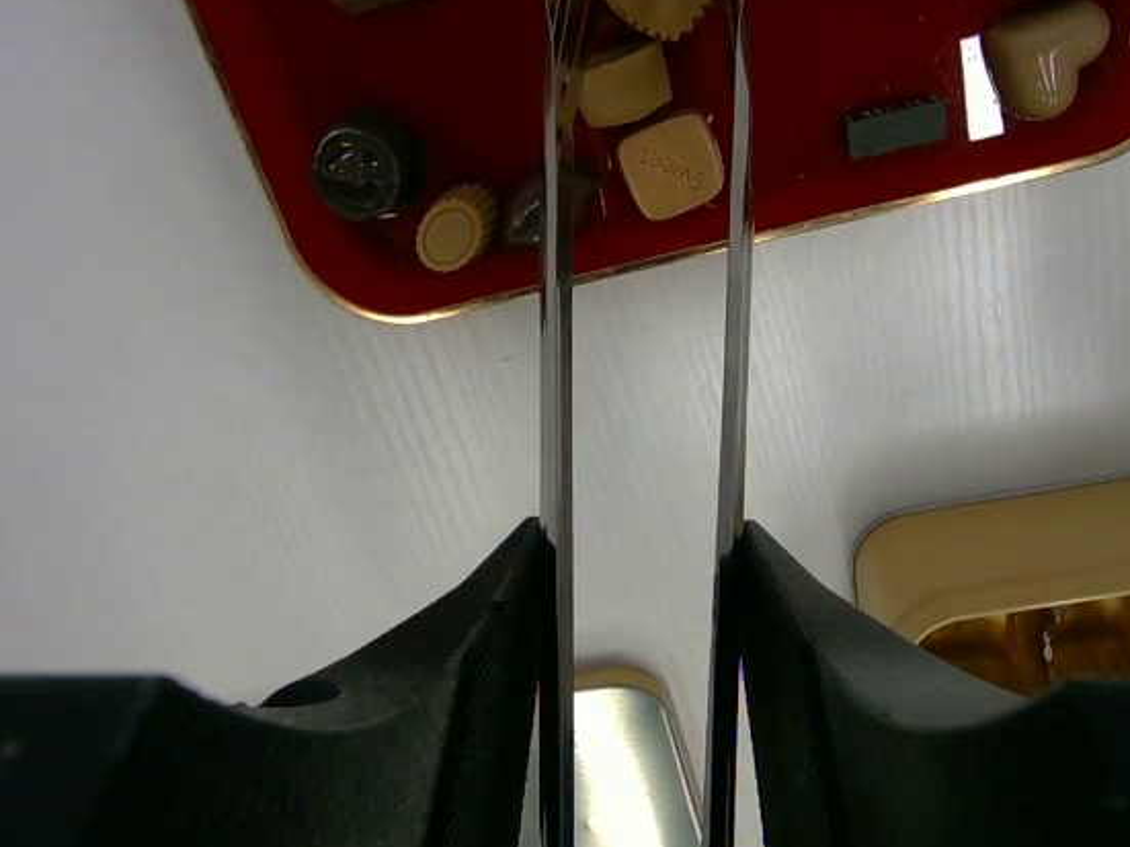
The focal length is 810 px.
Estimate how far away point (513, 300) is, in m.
0.241
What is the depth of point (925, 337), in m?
0.245
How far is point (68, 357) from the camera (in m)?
0.249
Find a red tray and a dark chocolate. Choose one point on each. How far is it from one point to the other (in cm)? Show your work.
Red tray: at (858, 23), depth ~ 20.8 cm
Dark chocolate: at (372, 156), depth ~ 20.8 cm
Difference across the image ~ 13.1 cm
Depth difference = 20.8 - 20.8 = 0.0 cm
Total distance = sqrt(difference across the image**2 + depth difference**2) = sqrt(13.1**2 + 0.0**2) = 13.1 cm
